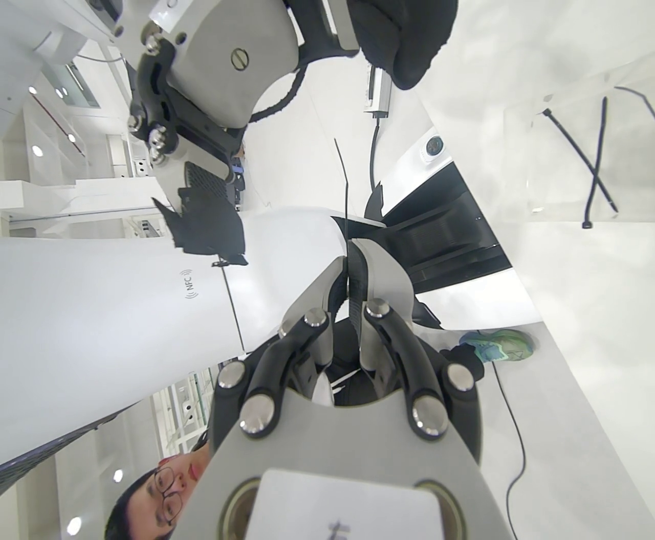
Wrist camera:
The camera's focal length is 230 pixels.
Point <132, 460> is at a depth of 3.432 metres.
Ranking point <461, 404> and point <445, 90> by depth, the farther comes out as point <445, 90>.
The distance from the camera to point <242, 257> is 0.104 metres.
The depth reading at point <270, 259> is 0.335 metres.
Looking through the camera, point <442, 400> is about 0.060 metres away.
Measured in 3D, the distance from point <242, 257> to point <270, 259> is 0.240 metres.
